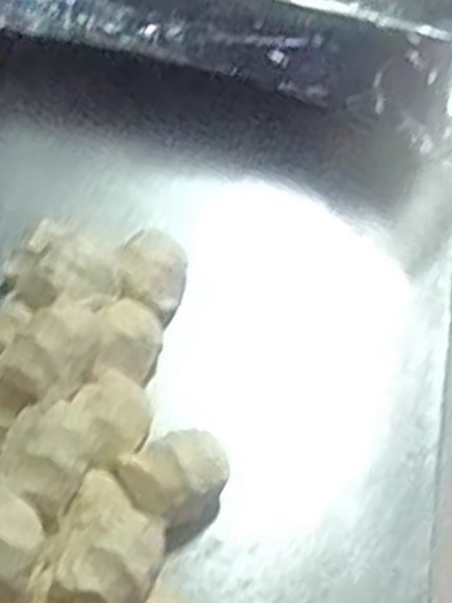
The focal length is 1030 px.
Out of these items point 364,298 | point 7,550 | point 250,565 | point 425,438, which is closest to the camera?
point 7,550

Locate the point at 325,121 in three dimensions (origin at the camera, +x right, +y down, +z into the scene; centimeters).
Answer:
(7.8, -14.2, 81.4)

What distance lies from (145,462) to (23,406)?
0.09 metres

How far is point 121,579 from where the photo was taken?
57.7 cm

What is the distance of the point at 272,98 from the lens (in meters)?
0.82

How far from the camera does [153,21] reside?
0.77 metres

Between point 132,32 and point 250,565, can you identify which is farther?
point 132,32

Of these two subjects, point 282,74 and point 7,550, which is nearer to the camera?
point 7,550

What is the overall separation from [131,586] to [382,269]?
36.8cm

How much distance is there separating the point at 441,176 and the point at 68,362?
328mm

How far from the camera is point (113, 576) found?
0.57 metres

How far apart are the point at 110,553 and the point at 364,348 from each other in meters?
0.35

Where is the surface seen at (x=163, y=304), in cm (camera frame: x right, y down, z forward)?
(-4.5, 0.2, 73.7)

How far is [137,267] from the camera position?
72.8 centimetres

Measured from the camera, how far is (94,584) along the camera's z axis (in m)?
0.57

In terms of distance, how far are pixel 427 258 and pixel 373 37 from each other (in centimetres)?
18.0

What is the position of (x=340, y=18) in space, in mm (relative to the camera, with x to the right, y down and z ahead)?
(84, -210, 763)

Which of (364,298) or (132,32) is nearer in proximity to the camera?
(132,32)

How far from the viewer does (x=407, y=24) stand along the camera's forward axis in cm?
75.9

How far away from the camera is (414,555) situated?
27.38 inches

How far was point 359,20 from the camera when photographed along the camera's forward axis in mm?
761

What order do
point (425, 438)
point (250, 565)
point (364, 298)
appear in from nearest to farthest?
point (250, 565) < point (425, 438) < point (364, 298)
